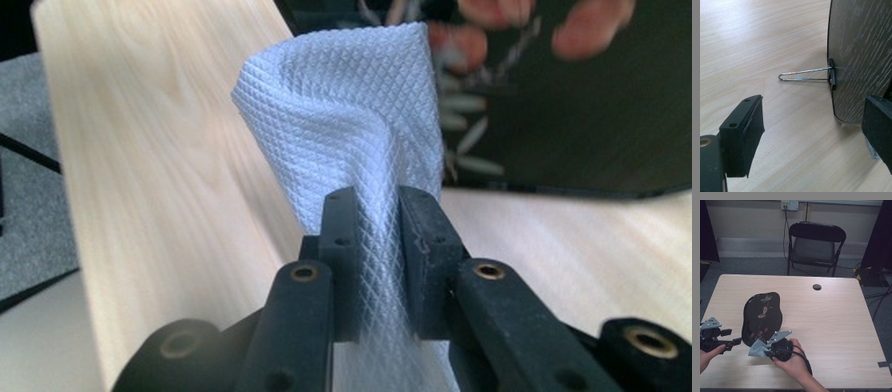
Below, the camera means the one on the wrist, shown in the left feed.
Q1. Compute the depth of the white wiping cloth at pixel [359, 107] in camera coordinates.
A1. Around 10.1 cm.

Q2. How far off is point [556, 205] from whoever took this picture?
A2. Estimated at 15.8 cm.

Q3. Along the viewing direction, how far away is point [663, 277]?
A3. I'd say 14.0 cm.

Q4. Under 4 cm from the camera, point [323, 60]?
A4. No

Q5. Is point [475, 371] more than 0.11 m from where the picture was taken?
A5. No

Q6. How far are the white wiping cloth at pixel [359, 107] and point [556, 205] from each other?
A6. 11.1 cm or so.

